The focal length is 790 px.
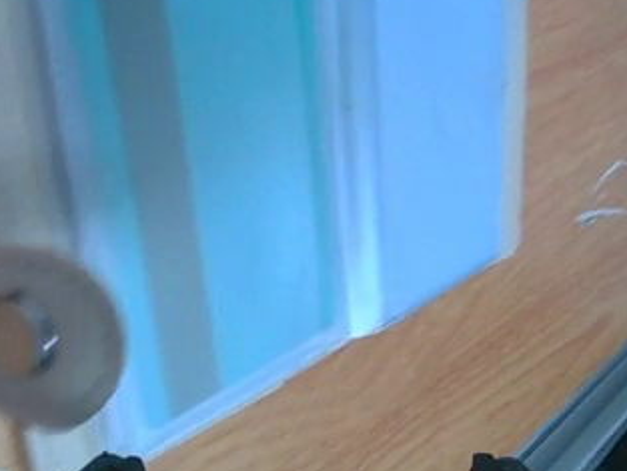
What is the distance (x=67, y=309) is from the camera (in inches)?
3.37

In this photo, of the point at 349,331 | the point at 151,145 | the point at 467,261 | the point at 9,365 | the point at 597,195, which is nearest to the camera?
the point at 9,365

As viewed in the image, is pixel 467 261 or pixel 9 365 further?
pixel 467 261

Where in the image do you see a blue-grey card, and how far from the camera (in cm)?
[439,87], 18.8 cm

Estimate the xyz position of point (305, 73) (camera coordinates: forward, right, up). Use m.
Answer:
(0.157, -0.002, 0.033)

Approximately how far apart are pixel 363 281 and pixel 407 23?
5.9 cm

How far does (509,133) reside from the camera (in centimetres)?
22.0

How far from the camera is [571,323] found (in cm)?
29.7

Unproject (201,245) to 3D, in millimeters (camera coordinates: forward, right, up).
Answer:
(146, -21, -2)

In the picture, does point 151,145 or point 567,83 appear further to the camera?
point 567,83

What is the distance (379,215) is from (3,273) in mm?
107

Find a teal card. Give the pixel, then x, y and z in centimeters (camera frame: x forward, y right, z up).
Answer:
(209, 147), at (14.4, -1.9, 1.6)

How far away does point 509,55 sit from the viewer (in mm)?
212

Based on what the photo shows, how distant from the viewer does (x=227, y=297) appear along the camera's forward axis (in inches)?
6.02

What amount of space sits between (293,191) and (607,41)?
0.165 meters

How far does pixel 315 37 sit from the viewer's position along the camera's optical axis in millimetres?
157

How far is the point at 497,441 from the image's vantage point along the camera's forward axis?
27.2cm

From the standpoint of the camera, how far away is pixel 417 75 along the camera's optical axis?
0.595 ft

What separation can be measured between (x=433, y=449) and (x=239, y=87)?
0.141 meters
